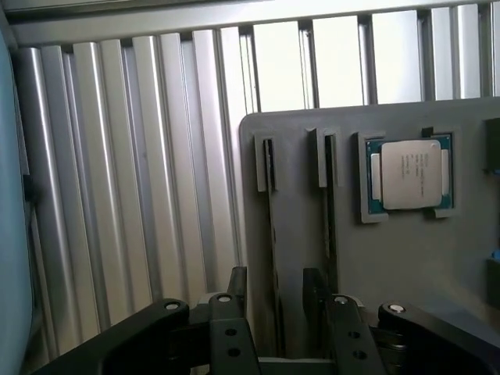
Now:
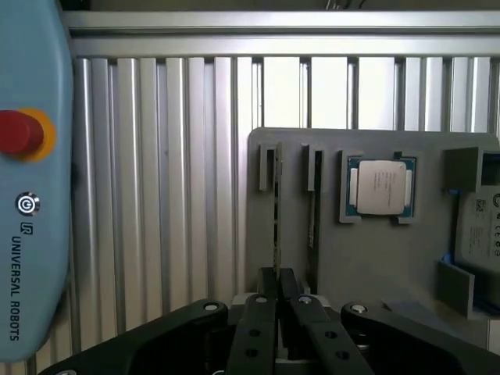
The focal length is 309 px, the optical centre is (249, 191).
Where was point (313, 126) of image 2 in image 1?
[321, 105]
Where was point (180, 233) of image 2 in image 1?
[170, 250]
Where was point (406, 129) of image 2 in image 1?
[437, 98]
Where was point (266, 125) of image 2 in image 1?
[262, 110]
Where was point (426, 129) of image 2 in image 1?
[463, 96]
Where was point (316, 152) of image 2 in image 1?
[326, 138]
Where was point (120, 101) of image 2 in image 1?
[82, 96]
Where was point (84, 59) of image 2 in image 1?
[32, 48]
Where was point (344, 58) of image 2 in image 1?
[354, 17]
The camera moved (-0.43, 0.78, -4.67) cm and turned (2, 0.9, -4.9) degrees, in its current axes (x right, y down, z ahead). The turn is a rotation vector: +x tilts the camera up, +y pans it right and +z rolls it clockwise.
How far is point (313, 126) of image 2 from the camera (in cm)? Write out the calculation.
In image 1: (321, 105)
Lens distortion: small
With the camera's turn undone = (321, 105) rotated by (-2, -0.9, 4.9) degrees = (322, 123)
Disparity in x = 322 - 313 = 9 px, too small to triangulate
Depth by eye ≈ 25.7 cm
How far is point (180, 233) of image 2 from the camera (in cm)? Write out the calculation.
In image 1: (170, 250)
Lens distortion: small
With the camera's turn undone = (170, 250) rotated by (-2, -0.9, 4.9) degrees = (159, 254)
Disparity in x = 159 - 180 = -21 px
Pixels from centre = 159 - 249 = -90 px
Depth = (focal length * move right - pixels from centre * move ahead) / disparity = (309 * (-0.43) - (-90) * (-4.67)) / (-21) = (-132.87 - 420.3) / (-21) = -553.17 / (-21) = 26.3 cm
